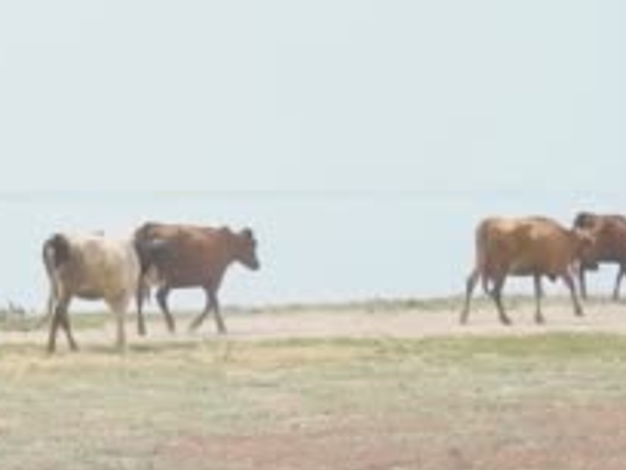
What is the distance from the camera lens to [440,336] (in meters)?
33.7

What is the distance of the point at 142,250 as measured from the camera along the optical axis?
37256 mm

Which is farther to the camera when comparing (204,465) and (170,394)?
(170,394)

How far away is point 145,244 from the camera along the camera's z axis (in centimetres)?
3726

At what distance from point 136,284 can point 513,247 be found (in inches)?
324

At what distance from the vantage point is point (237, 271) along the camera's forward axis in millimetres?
74615

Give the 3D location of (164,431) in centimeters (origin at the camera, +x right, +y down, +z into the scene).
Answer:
(-152, 201, 2101)

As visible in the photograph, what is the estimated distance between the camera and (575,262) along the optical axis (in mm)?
42570

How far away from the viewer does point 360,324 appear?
38.0 meters

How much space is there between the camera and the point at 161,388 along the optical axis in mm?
25404

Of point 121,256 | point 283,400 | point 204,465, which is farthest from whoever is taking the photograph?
point 121,256

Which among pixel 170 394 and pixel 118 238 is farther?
pixel 118 238

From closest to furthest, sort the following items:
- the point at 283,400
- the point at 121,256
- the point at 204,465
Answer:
the point at 204,465, the point at 283,400, the point at 121,256

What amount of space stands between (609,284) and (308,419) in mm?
40695

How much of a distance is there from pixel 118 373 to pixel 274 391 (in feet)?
10.6

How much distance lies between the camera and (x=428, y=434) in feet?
67.9

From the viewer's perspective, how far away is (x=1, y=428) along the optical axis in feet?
70.1

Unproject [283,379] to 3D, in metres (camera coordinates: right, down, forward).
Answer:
(-0.38, 1.86, 26.58)

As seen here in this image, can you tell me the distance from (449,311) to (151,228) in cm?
697

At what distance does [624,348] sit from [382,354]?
3763 mm

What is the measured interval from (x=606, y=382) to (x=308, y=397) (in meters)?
3.92

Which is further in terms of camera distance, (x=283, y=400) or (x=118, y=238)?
(x=118, y=238)

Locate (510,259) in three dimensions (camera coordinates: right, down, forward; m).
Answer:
(3.70, 0.46, 39.23)
